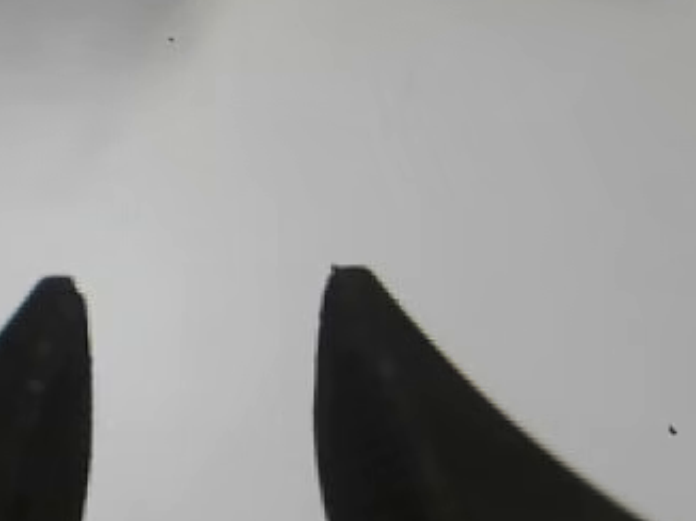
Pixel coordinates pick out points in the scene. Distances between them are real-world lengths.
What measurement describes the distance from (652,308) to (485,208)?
68 millimetres

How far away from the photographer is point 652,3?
48.5 centimetres

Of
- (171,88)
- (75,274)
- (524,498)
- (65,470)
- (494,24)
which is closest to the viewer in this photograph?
(524,498)

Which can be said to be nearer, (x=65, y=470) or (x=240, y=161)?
(x=65, y=470)

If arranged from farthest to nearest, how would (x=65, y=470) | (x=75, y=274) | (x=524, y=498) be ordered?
(x=75, y=274), (x=65, y=470), (x=524, y=498)

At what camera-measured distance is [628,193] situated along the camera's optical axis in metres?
0.428

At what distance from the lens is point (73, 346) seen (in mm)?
102

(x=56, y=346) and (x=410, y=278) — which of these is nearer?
(x=56, y=346)

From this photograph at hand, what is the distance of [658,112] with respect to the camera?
1.485 ft

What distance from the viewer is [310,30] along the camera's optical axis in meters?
0.448

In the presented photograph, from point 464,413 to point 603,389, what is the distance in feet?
0.998

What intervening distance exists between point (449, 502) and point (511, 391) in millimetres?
304

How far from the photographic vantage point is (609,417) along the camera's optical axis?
379 millimetres

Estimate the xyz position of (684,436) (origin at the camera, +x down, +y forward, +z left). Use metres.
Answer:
(0.058, 0.380, -0.111)

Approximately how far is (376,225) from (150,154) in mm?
92

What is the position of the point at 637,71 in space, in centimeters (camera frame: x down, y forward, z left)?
(-8.2, 46.2, -12.3)

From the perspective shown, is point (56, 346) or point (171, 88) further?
point (171, 88)

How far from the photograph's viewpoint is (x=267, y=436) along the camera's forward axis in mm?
356

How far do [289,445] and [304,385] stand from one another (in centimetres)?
2.2

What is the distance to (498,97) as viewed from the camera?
0.444 metres

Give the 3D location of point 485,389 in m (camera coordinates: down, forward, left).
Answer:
(0.043, 0.377, -0.046)

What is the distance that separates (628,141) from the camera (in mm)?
442

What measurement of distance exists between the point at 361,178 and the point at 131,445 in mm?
137
